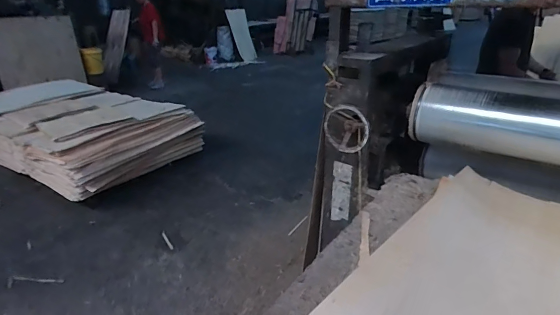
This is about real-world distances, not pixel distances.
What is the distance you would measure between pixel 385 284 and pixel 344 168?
706 mm

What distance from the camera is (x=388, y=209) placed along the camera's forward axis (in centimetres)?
113.3

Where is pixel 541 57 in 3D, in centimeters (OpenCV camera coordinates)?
(158.7, -60.5, 218.3)

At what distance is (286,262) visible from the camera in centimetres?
207.7

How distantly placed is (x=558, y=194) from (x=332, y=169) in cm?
70.7

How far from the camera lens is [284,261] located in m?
2.081

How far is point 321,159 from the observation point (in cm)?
135.0

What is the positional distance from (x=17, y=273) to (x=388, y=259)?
7.893 feet

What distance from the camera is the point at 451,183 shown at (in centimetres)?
105.9

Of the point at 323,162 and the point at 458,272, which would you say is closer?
the point at 458,272

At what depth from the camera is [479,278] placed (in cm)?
74.3

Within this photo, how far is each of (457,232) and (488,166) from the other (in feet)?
1.566

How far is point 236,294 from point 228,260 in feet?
0.681

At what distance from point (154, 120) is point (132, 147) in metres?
0.264

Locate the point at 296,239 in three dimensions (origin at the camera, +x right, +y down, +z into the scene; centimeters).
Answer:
(10.4, 50.5, 222.5)

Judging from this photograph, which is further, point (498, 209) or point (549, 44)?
point (549, 44)

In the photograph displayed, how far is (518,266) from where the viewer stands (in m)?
0.805

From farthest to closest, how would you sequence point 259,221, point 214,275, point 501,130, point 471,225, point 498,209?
point 259,221 → point 214,275 → point 501,130 → point 498,209 → point 471,225

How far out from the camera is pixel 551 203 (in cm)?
106.3

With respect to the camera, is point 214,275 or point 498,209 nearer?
point 498,209

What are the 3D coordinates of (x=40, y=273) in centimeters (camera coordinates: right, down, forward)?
(-148.4, 72.1, 222.9)

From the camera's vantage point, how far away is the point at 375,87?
1.176m

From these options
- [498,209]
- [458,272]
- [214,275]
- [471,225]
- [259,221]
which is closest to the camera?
[458,272]
